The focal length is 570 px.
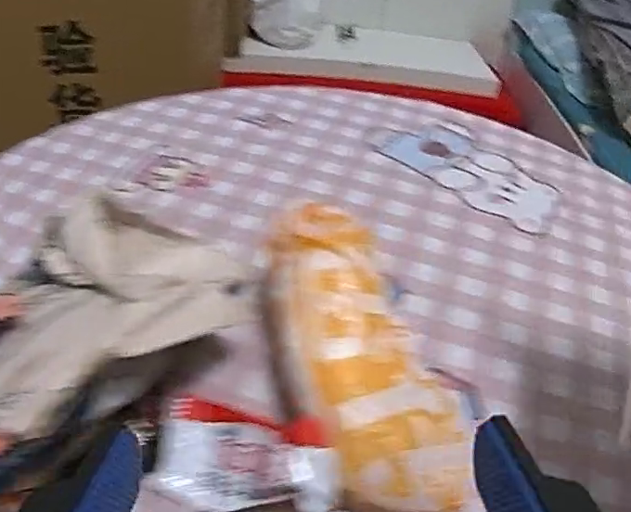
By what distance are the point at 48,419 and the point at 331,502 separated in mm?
97

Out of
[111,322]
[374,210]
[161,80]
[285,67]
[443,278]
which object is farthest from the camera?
[285,67]

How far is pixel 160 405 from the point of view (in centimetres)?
21.1

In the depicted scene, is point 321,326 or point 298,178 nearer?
point 321,326

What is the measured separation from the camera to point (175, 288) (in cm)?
20.7

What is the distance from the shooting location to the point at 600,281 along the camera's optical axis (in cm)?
29.4

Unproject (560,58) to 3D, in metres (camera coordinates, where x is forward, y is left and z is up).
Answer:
(1.324, -0.636, 0.516)

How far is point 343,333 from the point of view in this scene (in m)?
0.19

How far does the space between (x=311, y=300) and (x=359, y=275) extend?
22mm

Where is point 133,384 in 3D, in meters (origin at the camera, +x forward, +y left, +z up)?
(0.187, 0.063, -0.044)

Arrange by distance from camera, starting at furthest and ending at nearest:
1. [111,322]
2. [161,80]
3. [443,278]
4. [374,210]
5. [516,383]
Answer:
[161,80], [374,210], [443,278], [516,383], [111,322]

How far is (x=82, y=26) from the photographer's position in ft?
2.83

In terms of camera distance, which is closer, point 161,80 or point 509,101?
point 161,80

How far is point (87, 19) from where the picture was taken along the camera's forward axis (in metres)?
0.86

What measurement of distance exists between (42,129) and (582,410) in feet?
3.42

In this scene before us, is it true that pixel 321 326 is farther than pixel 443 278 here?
No

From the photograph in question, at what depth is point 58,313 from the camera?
0.627 ft

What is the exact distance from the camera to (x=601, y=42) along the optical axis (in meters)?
1.14

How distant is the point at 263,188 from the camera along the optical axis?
328mm

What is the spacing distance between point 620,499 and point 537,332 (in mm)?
93

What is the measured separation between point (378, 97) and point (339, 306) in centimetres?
28.2

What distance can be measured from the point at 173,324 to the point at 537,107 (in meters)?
1.37

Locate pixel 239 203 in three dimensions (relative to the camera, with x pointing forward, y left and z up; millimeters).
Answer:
(316, 42, 29)
